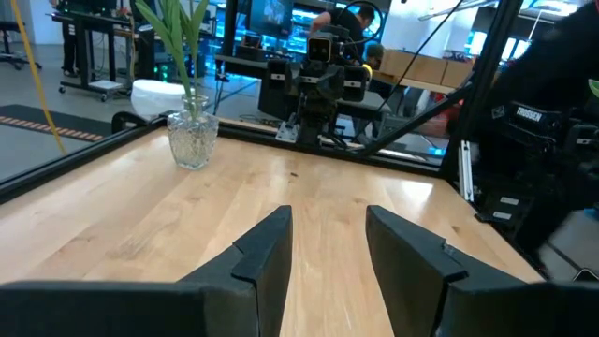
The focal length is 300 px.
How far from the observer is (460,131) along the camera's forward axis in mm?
746

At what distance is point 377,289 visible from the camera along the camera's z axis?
0.351m

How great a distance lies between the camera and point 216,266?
0.211 ft

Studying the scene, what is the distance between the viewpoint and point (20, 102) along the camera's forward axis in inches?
134.58

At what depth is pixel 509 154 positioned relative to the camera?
2.572ft

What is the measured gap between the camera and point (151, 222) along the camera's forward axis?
1.276ft

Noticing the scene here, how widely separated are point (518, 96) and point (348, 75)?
18.54 inches

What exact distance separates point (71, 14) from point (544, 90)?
5068 millimetres

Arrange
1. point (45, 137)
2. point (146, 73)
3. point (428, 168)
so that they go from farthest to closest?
1. point (146, 73)
2. point (45, 137)
3. point (428, 168)

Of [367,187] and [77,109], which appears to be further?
[77,109]

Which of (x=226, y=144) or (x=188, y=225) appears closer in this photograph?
(x=188, y=225)

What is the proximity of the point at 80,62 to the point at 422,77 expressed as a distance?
441.1 centimetres

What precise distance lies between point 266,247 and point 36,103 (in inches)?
184.02

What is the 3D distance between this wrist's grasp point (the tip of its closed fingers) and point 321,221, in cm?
36.6

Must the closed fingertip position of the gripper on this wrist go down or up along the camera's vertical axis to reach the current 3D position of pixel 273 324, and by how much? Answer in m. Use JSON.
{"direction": "down", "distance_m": 0.019}

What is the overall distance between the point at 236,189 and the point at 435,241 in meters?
0.463

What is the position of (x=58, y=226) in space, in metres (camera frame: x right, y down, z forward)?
(-0.282, 0.063, 0.348)

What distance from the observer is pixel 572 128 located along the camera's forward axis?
69.8cm

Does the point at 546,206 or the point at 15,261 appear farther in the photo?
the point at 546,206

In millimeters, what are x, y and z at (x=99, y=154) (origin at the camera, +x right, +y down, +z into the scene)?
(-358, -29, 532)

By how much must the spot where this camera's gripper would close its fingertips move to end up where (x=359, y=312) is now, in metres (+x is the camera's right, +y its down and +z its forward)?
(0.050, 0.127, 0.205)

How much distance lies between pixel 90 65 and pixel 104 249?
4.991m

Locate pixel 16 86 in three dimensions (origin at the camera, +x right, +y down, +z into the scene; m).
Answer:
(-3.706, -1.103, 3.900)

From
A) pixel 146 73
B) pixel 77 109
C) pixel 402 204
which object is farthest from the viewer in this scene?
pixel 77 109

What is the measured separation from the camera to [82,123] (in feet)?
10.511

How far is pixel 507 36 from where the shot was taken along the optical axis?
0.656m

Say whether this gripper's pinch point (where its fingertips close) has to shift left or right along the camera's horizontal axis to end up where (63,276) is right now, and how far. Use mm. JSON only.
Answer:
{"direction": "left", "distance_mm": 238}
